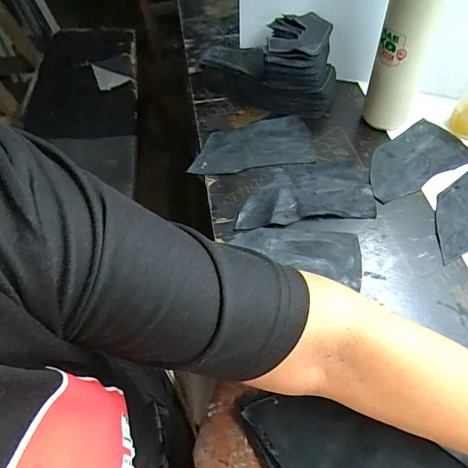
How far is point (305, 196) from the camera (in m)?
0.474
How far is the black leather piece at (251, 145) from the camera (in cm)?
53.4
